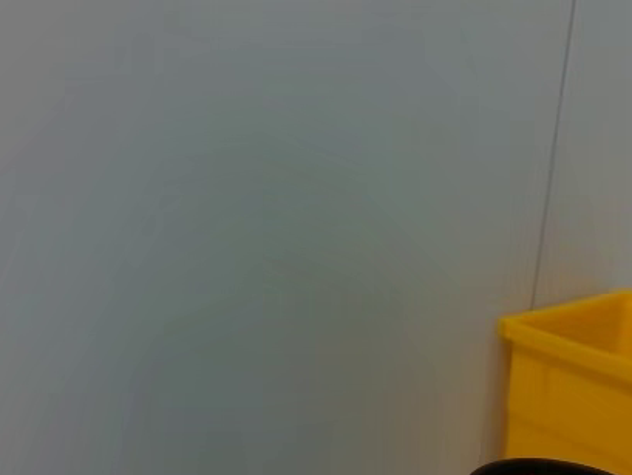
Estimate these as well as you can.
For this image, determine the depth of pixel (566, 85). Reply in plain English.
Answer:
Pixel (566, 85) is at a depth of 0.587 meters.
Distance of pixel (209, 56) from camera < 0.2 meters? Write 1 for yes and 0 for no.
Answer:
0
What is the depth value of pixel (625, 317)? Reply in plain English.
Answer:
The camera is separated from pixel (625, 317) by 0.666 meters.
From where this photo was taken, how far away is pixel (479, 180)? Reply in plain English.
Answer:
The depth of pixel (479, 180) is 0.550 meters.
